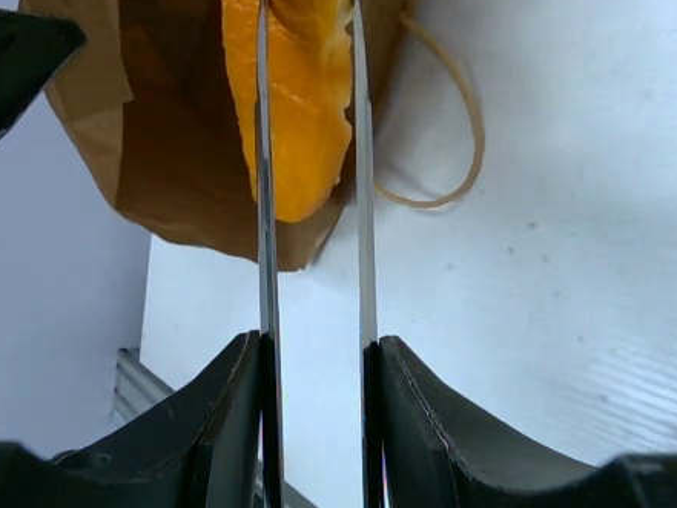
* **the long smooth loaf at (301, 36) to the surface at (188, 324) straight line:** 43.8 cm.
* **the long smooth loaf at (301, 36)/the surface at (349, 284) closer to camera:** The long smooth loaf at (301, 36).
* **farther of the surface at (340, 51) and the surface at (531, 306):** The surface at (531, 306).
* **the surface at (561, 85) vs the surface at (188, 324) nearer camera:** The surface at (561, 85).
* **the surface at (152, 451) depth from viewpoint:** 7.9 cm.
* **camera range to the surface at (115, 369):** 70.1 cm.
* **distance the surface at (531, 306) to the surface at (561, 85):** 9.4 cm.
